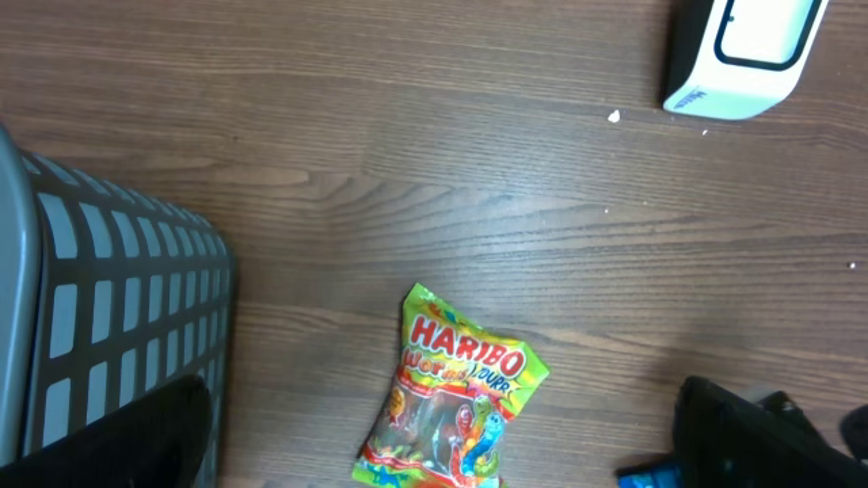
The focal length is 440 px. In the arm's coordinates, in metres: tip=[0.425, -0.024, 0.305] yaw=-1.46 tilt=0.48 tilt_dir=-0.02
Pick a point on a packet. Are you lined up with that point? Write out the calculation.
Packet: pixel (471, 373)
Going straight down, the gripper lands at: (412, 289)
Offset right in the image: about 0.051 m
Offset up in the image: about -0.069 m
Image right, in the arm's axes = (cos(yaw), sin(yaw)) = (cos(-1.46), sin(-1.46)) = (0.111, -0.994)
Image up, in the arm's axes = (-sin(yaw), cos(yaw)) = (0.994, 0.111)
Move = offset right * image right + offset up * image up = 0.051 * (0.111, -0.994) + (-0.069) * (0.994, 0.111) = (-0.063, -0.058) m
Target = tip + move = (0.425, -0.024) + (-0.063, -0.058) = (0.362, -0.082) m
Length of the move = sqrt((-0.063)^2 + (-0.058)^2) = 0.086 m
Lined up (within 0.02 m)? 0.086 >= 0.02, so no
